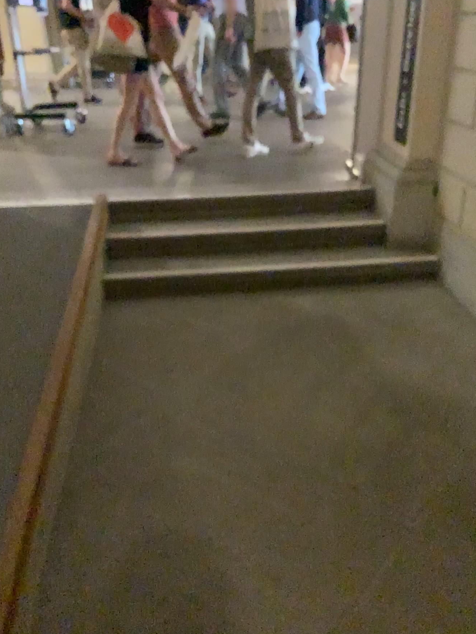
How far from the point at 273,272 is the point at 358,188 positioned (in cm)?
101

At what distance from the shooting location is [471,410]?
2460mm

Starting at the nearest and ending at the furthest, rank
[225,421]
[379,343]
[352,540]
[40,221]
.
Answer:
1. [352,540]
2. [225,421]
3. [379,343]
4. [40,221]

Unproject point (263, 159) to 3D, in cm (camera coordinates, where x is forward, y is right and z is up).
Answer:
(488, 21, 131)

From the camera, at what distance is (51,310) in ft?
8.91

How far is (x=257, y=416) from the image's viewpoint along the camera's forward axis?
2.47 meters

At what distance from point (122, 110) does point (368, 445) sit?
11.3ft

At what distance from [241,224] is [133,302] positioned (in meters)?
0.97

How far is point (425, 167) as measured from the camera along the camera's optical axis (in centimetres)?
364

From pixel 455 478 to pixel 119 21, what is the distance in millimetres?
3837

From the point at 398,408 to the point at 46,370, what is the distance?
1.45 meters

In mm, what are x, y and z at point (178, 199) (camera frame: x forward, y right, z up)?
(3949, -396, 789)

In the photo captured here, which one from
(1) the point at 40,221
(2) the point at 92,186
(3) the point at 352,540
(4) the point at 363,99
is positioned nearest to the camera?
(3) the point at 352,540

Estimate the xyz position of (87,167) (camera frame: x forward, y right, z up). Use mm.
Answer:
(4677, -1200, 1191)

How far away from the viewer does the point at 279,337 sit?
3061mm

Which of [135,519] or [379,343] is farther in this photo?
[379,343]

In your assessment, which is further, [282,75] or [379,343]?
[282,75]

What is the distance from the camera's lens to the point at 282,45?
179 inches

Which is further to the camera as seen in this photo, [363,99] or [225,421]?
[363,99]

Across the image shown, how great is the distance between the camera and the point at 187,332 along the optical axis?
10.2ft

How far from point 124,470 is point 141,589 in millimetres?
526

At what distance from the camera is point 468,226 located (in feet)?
10.5

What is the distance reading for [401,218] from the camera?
3.72 m
